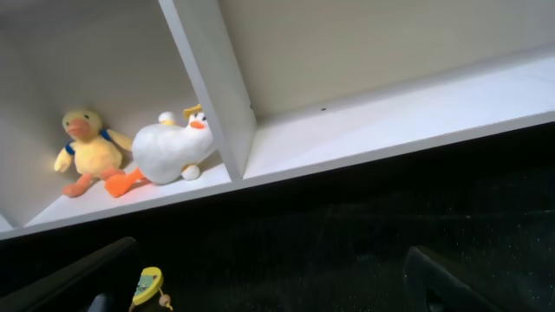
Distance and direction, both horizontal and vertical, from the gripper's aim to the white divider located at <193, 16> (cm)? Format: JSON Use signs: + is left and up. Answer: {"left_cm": 8.7, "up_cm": 6.6}
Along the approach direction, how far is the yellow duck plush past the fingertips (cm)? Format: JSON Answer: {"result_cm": 30.2}
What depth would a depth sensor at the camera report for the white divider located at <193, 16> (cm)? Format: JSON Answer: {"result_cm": 28.4}
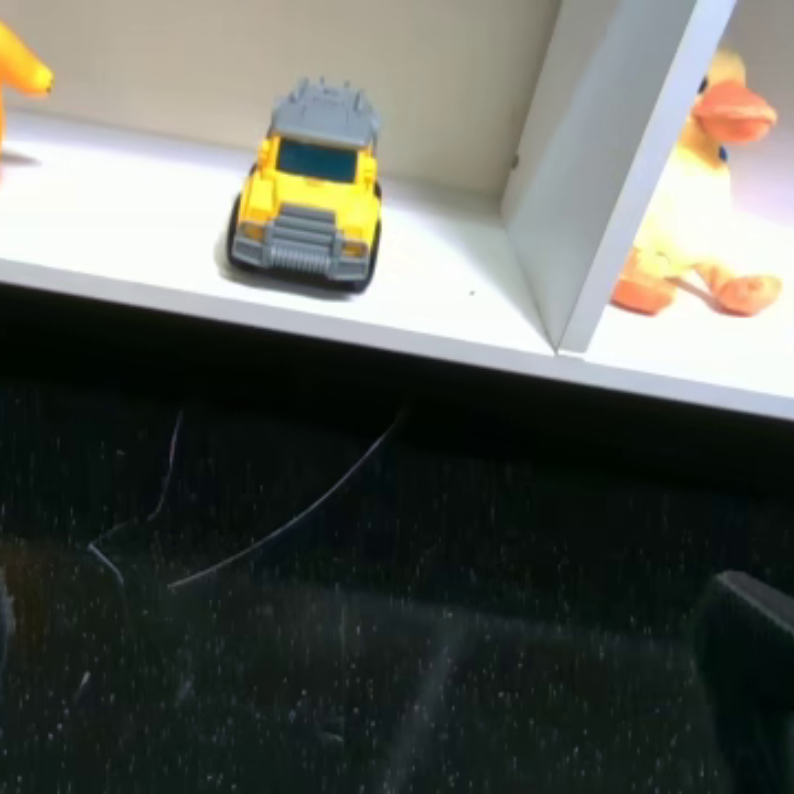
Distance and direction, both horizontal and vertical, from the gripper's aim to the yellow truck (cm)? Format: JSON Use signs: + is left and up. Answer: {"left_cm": 1.4, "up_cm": 1.2}
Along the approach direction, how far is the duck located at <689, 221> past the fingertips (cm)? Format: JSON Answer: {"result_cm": 28.2}
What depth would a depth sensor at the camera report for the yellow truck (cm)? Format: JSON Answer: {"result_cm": 28.2}
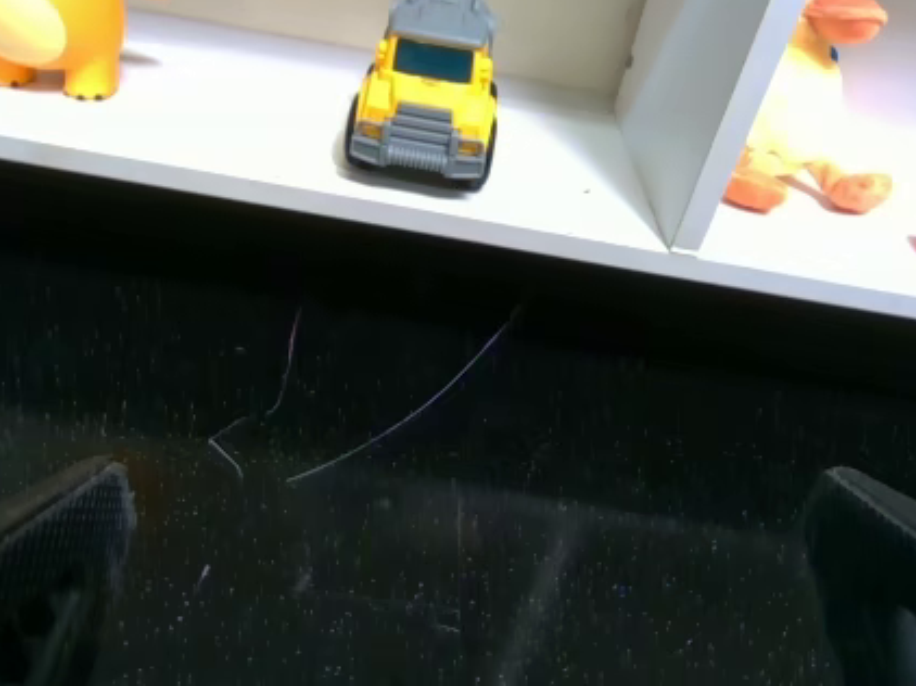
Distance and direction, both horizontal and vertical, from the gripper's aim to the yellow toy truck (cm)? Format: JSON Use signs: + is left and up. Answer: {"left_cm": 1.4, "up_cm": 1.4}
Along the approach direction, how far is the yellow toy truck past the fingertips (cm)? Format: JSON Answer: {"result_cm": 21.4}
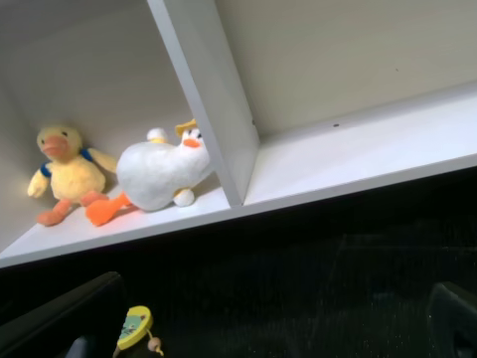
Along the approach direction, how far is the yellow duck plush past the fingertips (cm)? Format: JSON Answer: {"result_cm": 30.1}
